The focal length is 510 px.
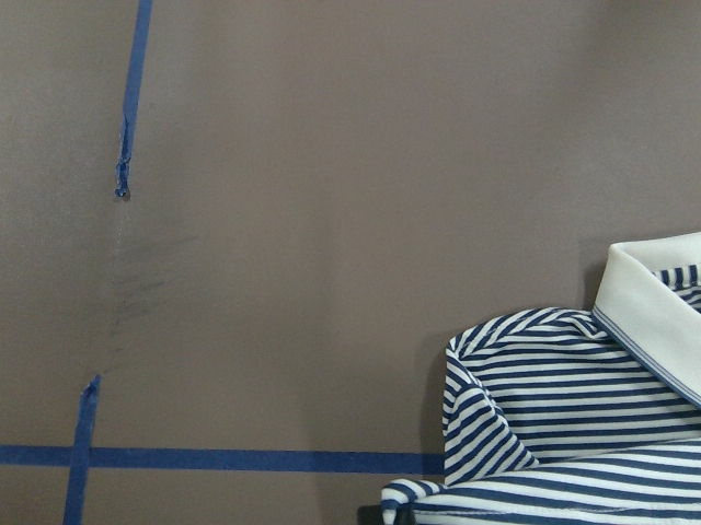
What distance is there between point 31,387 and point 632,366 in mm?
294

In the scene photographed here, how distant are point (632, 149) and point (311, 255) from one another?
7.13 inches

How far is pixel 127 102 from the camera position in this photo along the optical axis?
293mm

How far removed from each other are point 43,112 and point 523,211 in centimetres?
27.6

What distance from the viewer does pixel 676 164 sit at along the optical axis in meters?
0.27

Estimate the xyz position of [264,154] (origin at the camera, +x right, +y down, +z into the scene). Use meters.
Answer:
(-0.047, -0.061, 0.278)

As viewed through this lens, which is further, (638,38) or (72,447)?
(638,38)

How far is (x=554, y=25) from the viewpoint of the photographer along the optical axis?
29.1 centimetres

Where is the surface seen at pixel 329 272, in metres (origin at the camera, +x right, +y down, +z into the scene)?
(-0.011, 0.004, 0.257)

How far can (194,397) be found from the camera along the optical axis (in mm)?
245

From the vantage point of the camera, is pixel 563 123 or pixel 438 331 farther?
pixel 563 123

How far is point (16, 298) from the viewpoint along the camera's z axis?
26.7 cm

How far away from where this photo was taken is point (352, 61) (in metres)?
0.29

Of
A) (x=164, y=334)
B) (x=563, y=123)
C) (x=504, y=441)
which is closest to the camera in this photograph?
(x=504, y=441)

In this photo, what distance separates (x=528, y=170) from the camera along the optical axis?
0.27m

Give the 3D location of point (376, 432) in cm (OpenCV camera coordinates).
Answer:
(1.2, 7.8, 23.7)

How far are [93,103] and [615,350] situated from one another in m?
0.31

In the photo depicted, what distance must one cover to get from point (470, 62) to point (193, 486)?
262mm

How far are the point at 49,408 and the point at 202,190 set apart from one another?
0.13m

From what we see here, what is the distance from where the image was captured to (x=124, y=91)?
0.968 feet

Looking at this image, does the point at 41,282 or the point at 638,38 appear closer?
the point at 41,282

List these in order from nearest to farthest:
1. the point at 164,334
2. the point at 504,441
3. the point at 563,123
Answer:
the point at 504,441 < the point at 164,334 < the point at 563,123

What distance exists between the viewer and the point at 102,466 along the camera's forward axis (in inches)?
9.47
